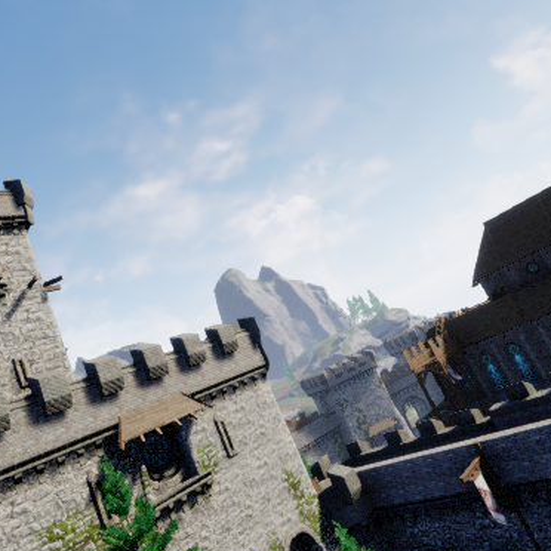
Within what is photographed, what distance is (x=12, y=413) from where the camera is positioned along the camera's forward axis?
2177 centimetres

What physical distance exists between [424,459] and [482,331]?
1014 inches

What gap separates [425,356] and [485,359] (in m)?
6.08

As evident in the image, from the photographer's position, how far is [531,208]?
2078 inches

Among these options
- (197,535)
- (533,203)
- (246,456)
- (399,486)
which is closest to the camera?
(197,535)

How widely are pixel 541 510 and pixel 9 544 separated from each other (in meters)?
27.1

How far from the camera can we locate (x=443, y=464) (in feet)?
99.0

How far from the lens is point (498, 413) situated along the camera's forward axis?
31334 millimetres

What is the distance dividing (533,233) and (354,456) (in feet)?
101

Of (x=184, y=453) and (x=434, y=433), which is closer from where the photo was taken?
(x=184, y=453)

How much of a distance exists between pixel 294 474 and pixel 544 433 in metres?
15.1

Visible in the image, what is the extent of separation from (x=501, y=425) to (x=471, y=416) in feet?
6.81

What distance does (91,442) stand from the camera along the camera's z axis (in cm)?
2371

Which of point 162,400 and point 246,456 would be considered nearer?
point 162,400

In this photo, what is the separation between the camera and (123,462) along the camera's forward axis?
24.7 m

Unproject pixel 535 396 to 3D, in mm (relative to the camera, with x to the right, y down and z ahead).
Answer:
(15808, 7375, 30149)

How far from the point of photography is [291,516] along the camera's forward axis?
3035 centimetres

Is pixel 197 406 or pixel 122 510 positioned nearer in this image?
pixel 122 510

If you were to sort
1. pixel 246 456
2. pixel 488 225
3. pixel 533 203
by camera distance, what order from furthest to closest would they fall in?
pixel 488 225, pixel 533 203, pixel 246 456

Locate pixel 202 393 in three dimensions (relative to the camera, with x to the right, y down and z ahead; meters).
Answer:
(-4.67, 7.33, 29.61)

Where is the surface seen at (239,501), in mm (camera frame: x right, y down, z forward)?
(-2238, 13296, 28321)

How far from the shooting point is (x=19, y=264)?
102 feet

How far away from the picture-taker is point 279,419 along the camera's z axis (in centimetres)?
3326
